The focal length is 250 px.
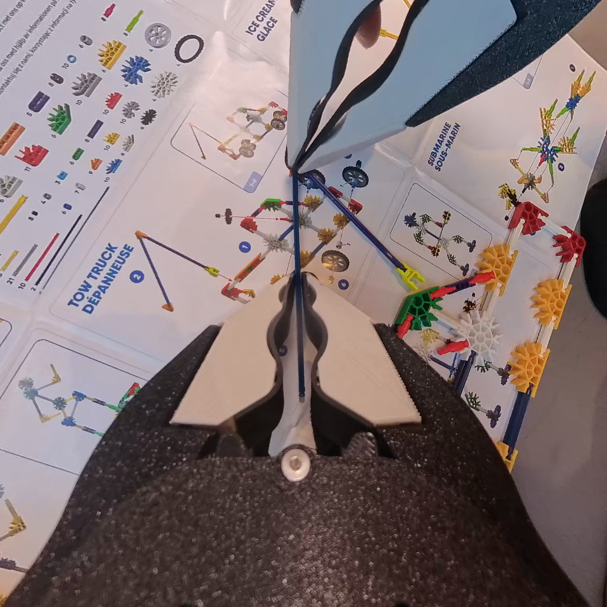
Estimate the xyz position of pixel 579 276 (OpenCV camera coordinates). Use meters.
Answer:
(0.221, -0.022, 0.204)

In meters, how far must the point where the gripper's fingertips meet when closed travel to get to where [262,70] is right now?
0.132

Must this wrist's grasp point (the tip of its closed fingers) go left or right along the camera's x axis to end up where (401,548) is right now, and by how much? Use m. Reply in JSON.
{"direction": "right", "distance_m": 0.016}

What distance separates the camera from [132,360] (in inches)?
5.25

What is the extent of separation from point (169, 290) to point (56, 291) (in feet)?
0.170

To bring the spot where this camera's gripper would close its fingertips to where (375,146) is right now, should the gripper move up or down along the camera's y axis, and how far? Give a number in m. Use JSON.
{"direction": "up", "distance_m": 0.092}

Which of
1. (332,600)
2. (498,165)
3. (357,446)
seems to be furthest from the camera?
(498,165)

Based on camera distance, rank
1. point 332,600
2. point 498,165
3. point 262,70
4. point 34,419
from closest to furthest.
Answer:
point 332,600 → point 34,419 → point 262,70 → point 498,165

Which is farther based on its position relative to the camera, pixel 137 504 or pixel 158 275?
pixel 158 275

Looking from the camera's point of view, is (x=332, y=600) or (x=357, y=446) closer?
(x=332, y=600)

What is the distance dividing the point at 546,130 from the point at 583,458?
0.258 metres

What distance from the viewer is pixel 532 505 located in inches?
7.14

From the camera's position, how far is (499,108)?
0.643ft

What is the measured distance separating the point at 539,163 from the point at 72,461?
0.362 m

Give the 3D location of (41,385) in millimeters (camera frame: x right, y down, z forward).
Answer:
(-127, 40, 123)

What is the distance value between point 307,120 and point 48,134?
5.27 inches

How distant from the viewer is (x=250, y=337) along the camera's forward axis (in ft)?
0.297

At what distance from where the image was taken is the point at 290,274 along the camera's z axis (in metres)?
0.141

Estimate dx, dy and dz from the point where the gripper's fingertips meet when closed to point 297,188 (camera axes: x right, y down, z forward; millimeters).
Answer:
(-4, -56, 3)

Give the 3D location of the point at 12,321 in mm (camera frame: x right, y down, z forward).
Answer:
(-140, 8, 123)

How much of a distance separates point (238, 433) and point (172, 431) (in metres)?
0.016

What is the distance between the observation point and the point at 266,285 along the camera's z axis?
15.3cm

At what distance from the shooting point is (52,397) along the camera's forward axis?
0.124m

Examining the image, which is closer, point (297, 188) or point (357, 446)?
point (357, 446)

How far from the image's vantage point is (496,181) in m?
0.193

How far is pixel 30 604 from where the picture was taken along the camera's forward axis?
3.9cm

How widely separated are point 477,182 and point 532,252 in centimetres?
6.9
